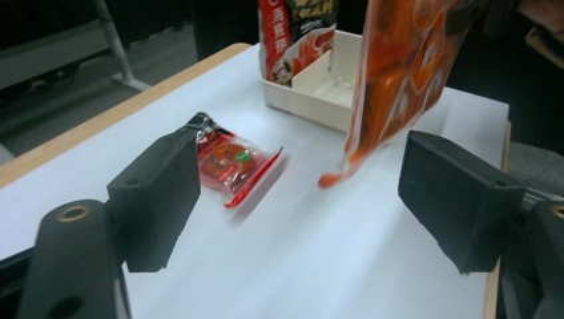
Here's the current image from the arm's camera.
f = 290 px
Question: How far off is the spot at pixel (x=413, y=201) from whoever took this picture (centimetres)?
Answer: 9.7 centimetres

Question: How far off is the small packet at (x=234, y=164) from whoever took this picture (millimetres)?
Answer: 349 millimetres

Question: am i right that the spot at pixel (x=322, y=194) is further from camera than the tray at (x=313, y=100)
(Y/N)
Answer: N

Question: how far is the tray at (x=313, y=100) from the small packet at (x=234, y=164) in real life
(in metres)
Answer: 0.148 metres

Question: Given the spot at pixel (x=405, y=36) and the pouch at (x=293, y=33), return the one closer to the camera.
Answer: The spot at pixel (x=405, y=36)

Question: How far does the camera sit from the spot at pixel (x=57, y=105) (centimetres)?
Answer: 164.8 centimetres

